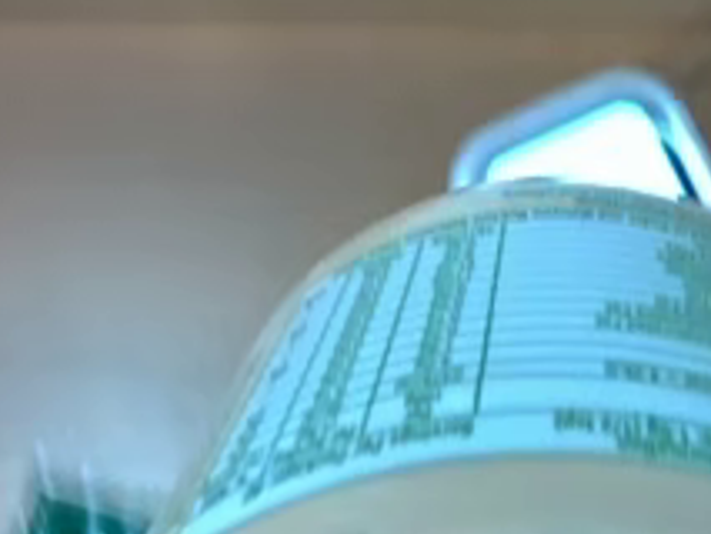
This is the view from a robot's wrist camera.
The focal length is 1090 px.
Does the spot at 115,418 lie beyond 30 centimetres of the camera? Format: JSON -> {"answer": true}
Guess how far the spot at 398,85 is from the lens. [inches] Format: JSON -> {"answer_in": 20.5}
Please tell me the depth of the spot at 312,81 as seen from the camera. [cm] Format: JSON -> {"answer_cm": 54.1}
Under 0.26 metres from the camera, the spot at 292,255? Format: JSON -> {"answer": false}
